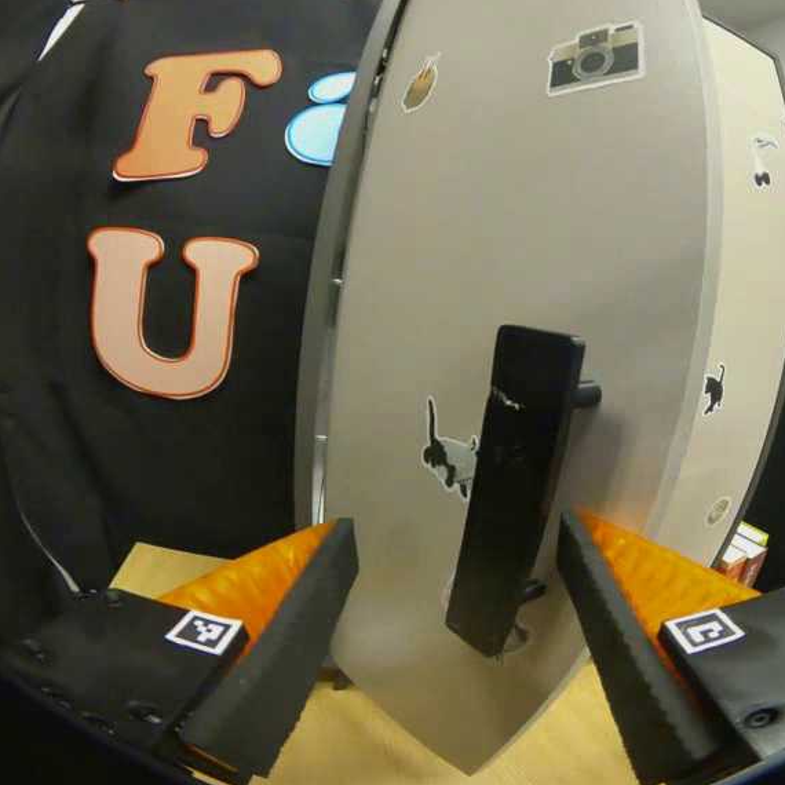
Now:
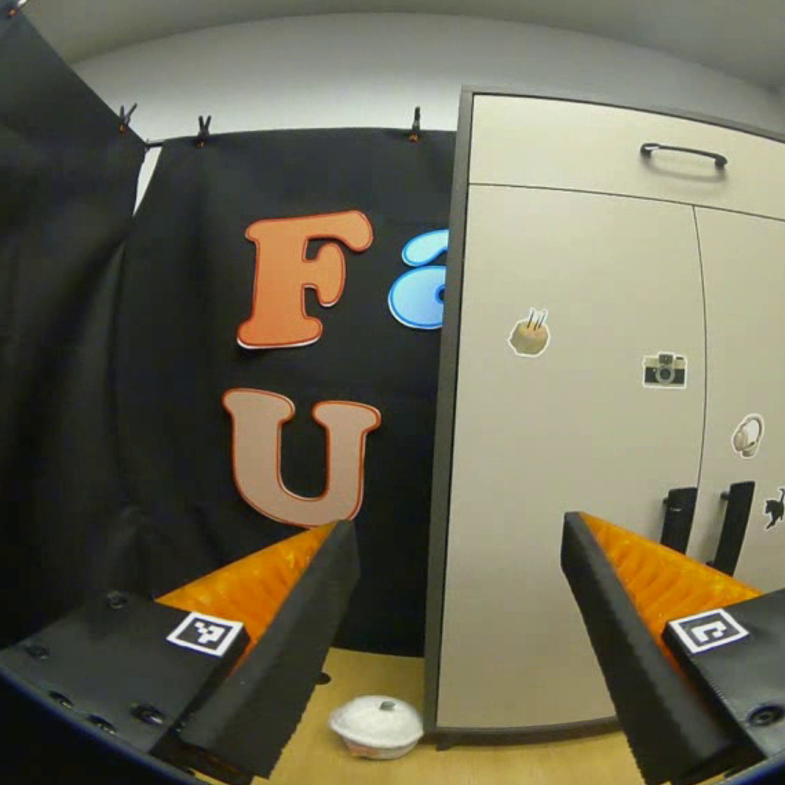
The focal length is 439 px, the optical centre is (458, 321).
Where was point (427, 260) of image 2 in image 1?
[334, 98]
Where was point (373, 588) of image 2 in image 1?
[237, 463]
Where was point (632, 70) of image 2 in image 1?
out of view
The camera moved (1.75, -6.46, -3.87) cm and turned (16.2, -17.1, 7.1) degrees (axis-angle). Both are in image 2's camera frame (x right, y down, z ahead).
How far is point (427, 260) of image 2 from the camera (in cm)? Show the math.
Match in image 1: (334, 98)
Lens distortion: too large to triangulate
Estimated depth ≈ 79.4 cm
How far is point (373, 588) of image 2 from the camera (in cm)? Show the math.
Match in image 1: (237, 463)
Lens distortion: too large to triangulate
Estimated depth ≈ 66.0 cm
